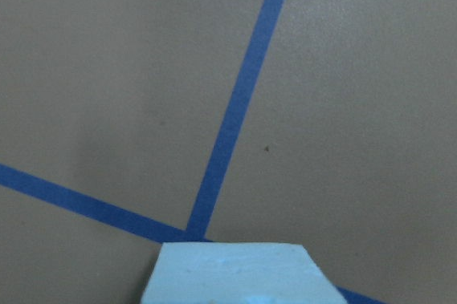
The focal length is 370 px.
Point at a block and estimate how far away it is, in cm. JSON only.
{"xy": [193, 272], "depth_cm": 13.4}
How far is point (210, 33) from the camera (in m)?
0.191
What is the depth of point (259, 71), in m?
0.189
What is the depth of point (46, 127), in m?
0.189
